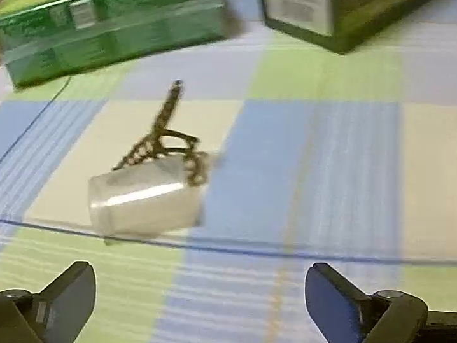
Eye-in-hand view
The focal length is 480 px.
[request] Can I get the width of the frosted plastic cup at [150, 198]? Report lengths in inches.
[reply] 2.1 inches
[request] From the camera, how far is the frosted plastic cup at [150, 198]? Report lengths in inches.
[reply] 13.2 inches
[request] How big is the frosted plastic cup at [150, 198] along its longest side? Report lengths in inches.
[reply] 3.2 inches
